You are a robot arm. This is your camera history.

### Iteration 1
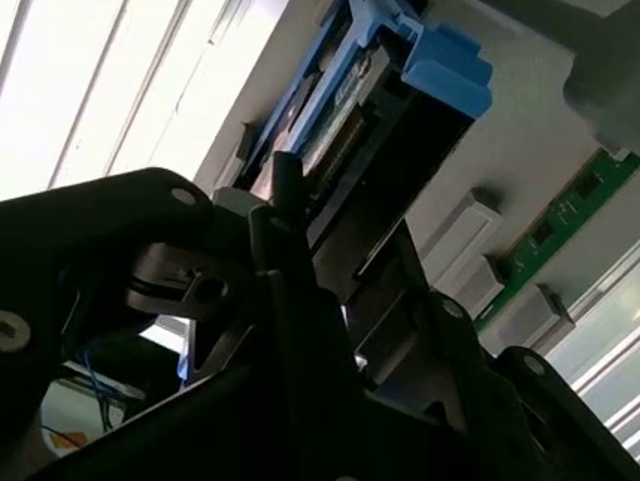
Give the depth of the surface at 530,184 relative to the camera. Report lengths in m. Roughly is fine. About 0.28 m
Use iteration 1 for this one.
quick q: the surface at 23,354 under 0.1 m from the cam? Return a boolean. True

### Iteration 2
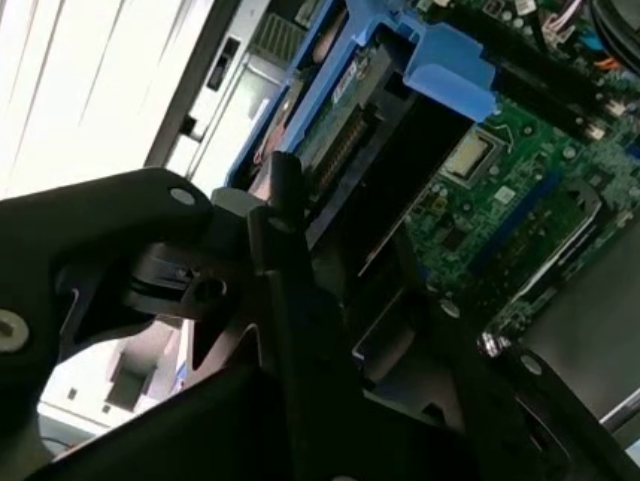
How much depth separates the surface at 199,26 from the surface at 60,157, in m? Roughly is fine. About 0.21 m
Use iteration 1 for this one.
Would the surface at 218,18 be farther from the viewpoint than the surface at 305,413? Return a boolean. True
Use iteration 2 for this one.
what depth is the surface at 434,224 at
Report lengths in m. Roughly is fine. About 0.49 m

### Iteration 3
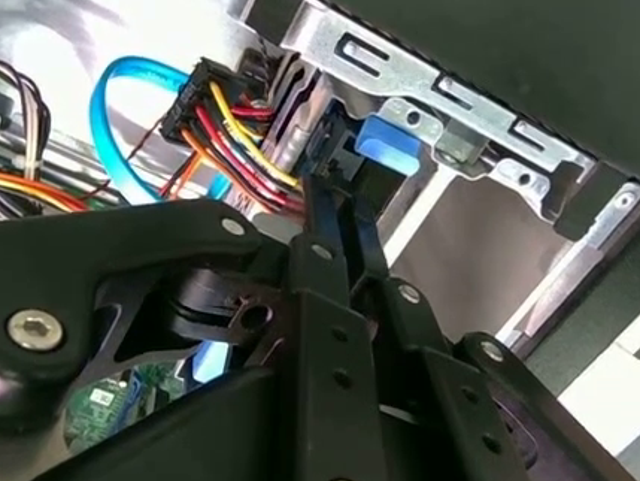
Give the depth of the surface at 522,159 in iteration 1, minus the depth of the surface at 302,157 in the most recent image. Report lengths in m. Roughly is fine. 0.11 m
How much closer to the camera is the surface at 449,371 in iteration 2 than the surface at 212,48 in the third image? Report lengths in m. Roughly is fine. 0.19 m
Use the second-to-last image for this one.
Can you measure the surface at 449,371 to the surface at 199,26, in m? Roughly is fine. About 0.21 m
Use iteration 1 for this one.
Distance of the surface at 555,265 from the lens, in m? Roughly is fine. About 0.30 m
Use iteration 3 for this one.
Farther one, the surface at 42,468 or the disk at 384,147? The disk at 384,147
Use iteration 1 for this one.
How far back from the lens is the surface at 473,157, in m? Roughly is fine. About 0.28 m
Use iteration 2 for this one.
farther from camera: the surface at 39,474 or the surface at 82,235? The surface at 82,235
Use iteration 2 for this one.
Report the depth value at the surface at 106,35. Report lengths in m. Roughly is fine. About 0.43 m
